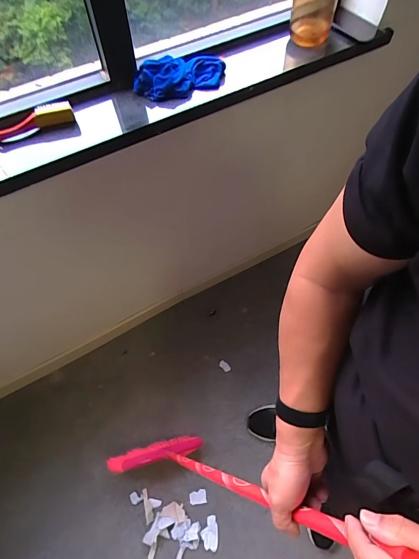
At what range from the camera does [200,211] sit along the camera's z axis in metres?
1.197

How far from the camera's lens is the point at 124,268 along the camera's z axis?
1.283m

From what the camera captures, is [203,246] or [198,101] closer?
[198,101]

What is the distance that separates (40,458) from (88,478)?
0.197 meters

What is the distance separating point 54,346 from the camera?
1.331 meters

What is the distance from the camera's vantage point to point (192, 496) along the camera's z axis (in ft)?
3.854

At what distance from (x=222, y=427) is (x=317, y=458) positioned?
889mm

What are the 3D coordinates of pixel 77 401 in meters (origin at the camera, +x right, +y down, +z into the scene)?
(-0.511, 0.471, 1.313)

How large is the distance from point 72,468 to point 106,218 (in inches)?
35.61

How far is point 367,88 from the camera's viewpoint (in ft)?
3.257

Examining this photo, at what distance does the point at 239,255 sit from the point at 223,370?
504 millimetres

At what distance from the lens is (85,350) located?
4.571 feet

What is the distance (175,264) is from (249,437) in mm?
718

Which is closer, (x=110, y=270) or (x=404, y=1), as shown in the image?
(x=404, y=1)

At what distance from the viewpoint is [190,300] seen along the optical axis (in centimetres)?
149.5

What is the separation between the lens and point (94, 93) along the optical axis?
0.711m

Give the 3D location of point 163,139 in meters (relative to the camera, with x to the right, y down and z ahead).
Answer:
(-0.105, -0.316, 0.767)

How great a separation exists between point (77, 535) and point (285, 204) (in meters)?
1.391

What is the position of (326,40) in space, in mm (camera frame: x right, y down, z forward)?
(276, -563, 800)

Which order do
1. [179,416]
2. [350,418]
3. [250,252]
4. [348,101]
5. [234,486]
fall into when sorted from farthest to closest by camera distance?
[250,252] > [179,416] > [348,101] > [234,486] > [350,418]

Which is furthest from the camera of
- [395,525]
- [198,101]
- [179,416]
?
[179,416]

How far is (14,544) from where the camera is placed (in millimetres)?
1092

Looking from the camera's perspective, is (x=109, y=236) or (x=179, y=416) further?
(x=179, y=416)
